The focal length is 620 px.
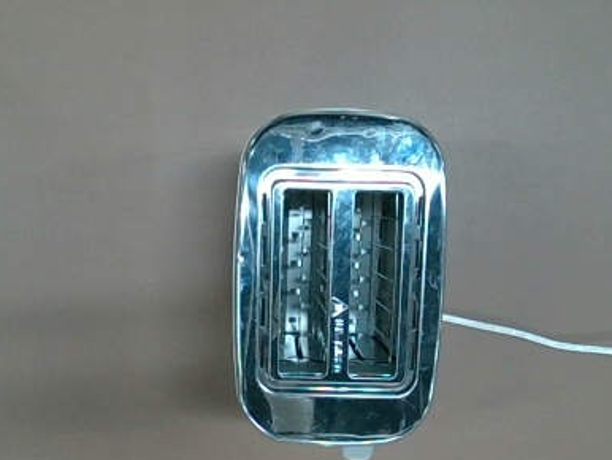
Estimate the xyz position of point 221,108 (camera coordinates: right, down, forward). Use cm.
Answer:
(-8.5, -12.0, 62.0)

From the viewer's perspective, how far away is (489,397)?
64.4 centimetres

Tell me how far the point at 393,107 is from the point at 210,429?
38.2cm

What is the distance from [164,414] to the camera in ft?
2.058

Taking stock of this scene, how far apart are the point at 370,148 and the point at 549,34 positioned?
0.302 metres

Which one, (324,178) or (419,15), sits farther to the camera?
(419,15)

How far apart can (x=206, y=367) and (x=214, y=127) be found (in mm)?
245

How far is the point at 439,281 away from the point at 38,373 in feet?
1.389

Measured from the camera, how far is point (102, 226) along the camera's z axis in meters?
0.617

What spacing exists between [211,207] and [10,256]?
212mm

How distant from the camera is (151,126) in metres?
0.617

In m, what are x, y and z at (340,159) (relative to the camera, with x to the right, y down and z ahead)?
(0.024, -0.050, 0.446)

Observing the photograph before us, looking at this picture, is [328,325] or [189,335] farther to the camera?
[189,335]

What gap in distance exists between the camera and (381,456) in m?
0.641

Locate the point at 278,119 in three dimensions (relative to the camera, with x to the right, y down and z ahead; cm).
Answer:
(-2.1, -7.9, 45.1)

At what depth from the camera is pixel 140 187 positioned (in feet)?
2.029

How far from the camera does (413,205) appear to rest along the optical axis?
457mm

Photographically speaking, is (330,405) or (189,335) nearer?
(330,405)

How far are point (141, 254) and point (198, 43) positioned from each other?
21.7cm

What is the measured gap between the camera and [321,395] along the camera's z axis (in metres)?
0.458

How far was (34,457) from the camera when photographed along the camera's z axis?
0.620 metres
